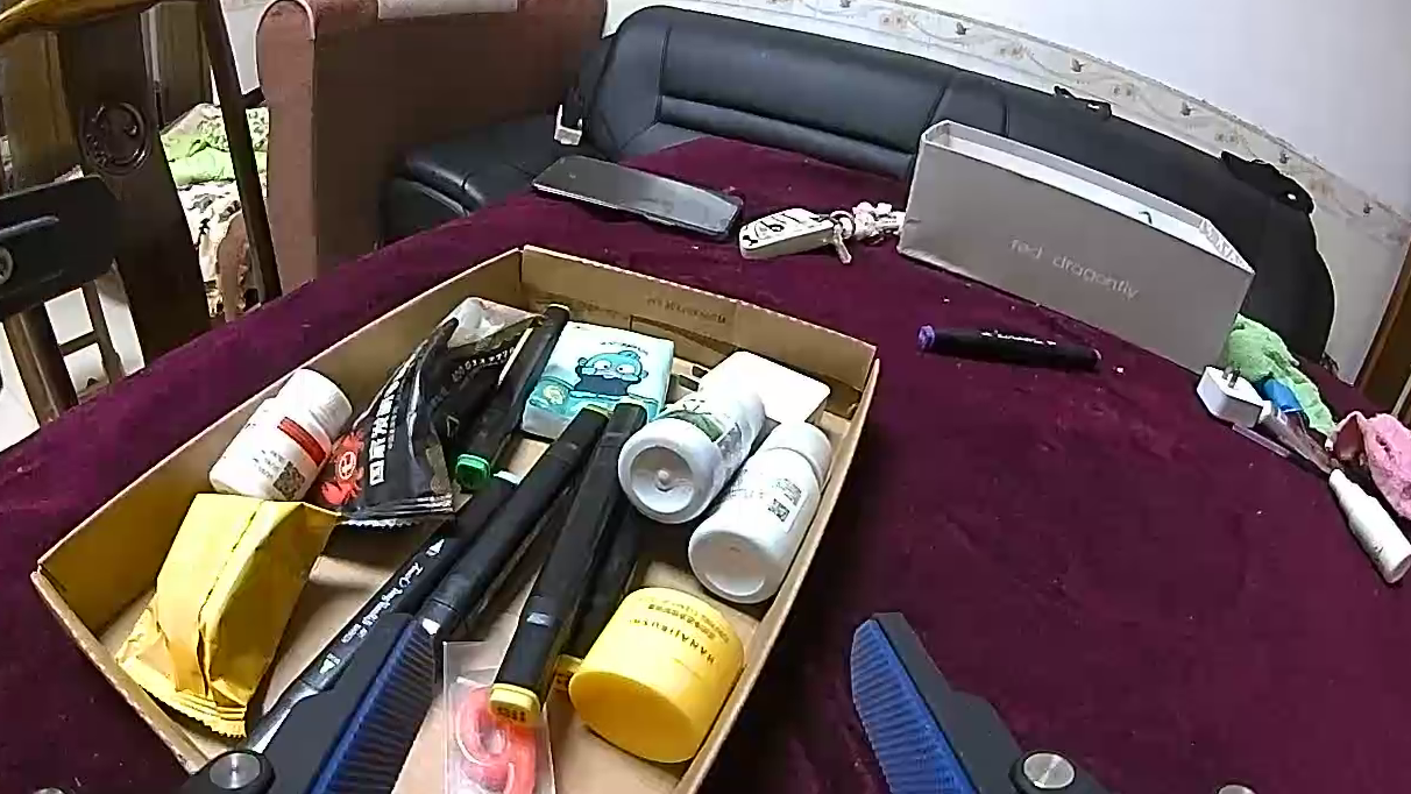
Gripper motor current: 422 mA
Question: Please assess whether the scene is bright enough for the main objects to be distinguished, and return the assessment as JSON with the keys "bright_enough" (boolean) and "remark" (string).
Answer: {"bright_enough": true, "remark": "The scene is adequately lit, and the main objects can be told apart clearly."}

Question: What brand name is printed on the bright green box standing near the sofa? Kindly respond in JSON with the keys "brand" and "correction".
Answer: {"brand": "red dragonfly", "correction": "The box is grey rather than bright green."}

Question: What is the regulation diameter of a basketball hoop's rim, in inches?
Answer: 18 inches

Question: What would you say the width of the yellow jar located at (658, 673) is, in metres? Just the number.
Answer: 0.04

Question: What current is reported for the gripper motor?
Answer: The reported gripper motor current is 422 mA.

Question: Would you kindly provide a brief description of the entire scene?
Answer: A table covered with a dark purplish-red cloth holds a shallow cardboard box filled with markers, white bottles, wrapped packets and a yellow container. A phone, a set of keys, a grey box and a single marker lie elsewhere on the table. A black sofa stands behind it, and the two jaws of a gripper are visible at the lower edge.

